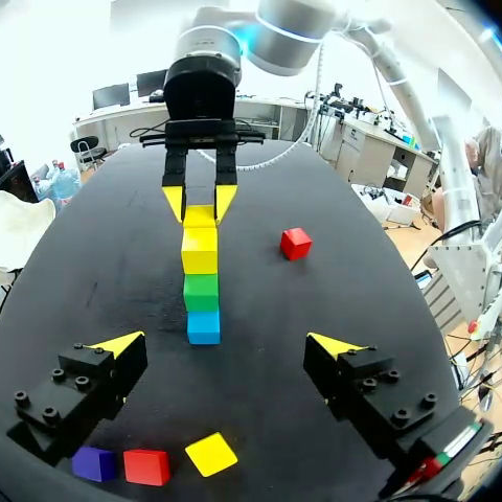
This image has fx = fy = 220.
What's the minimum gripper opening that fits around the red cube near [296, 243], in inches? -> 1.7 inches
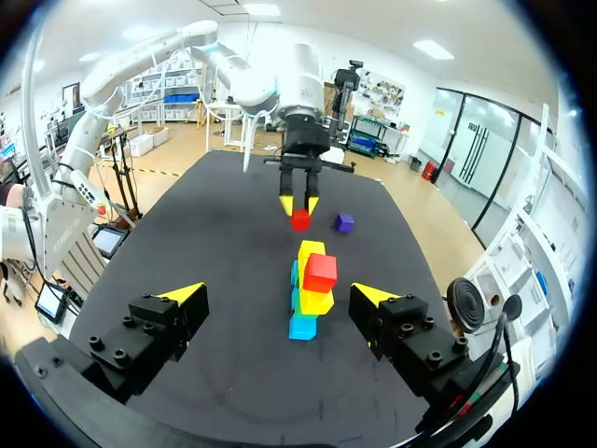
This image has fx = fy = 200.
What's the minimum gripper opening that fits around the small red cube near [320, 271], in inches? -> 1.3 inches
